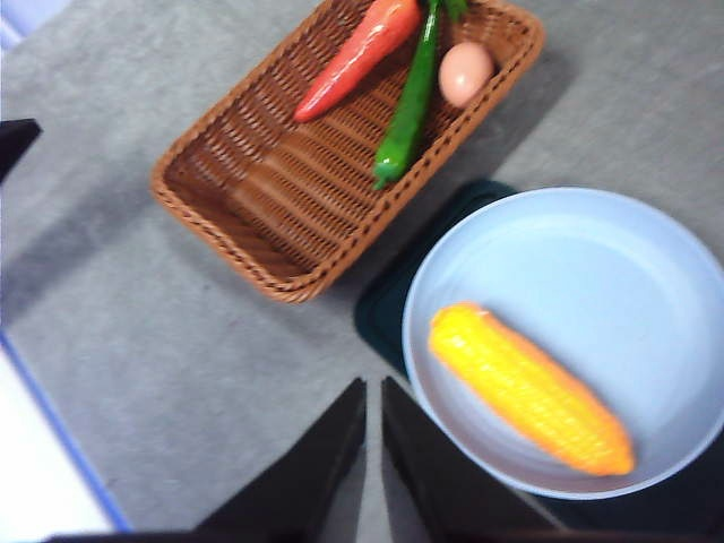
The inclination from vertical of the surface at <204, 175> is 24°.
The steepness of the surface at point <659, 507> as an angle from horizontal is 1°.
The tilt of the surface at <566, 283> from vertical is 87°.
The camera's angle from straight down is 29°.
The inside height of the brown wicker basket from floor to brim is 50 mm.
